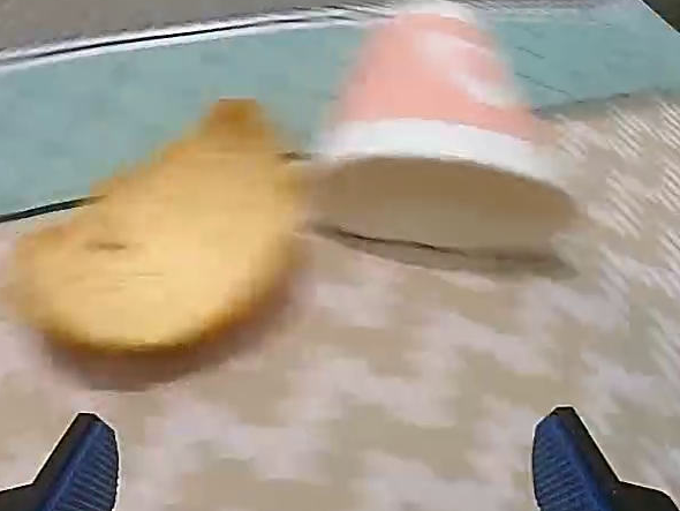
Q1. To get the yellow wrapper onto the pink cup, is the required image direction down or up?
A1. Up.

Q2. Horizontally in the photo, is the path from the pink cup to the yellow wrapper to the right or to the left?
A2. Left.

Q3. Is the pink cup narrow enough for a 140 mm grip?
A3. Yes.

